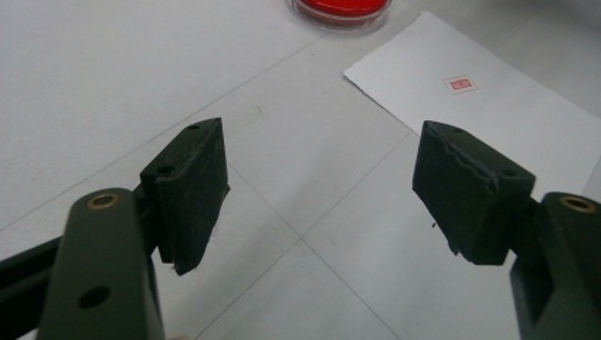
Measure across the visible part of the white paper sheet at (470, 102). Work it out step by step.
True size: about 15.1 cm
Edge pixels: (381, 46), (589, 177)
Size in pixels = sqrt((589 - 381)^2 + (177 - 46)^2) = 246 px
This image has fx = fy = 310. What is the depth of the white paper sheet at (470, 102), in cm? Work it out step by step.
Depth = focal length * true size / size in pixels = 310 * 15.1 / 246 = 19.0 cm
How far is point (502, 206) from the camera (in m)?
0.076
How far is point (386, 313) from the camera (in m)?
0.134
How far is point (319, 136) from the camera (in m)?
0.175
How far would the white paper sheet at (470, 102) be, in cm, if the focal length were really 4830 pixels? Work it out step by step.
Depth = focal length * true size / size in pixels = 4830 * 15.1 / 246 = 296.5 cm
